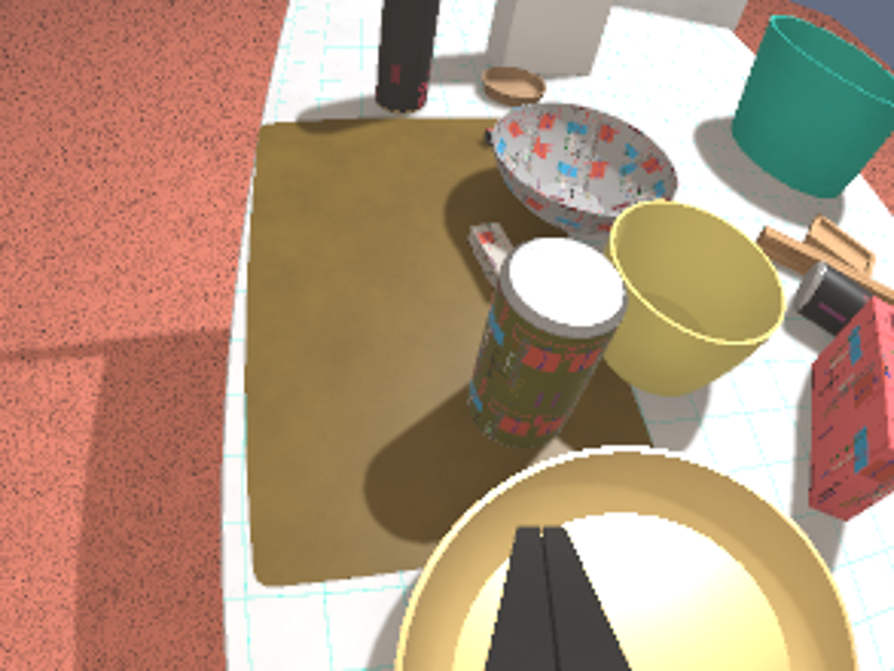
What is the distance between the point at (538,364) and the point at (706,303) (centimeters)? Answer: 21.8 centimetres
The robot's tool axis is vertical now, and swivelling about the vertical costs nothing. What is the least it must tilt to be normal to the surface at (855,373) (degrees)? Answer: 90 deg
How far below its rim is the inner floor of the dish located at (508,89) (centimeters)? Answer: 1.2 centimetres
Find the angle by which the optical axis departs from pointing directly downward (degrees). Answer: 38 deg
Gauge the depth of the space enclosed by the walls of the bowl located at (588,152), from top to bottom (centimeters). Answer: 5.9 centimetres
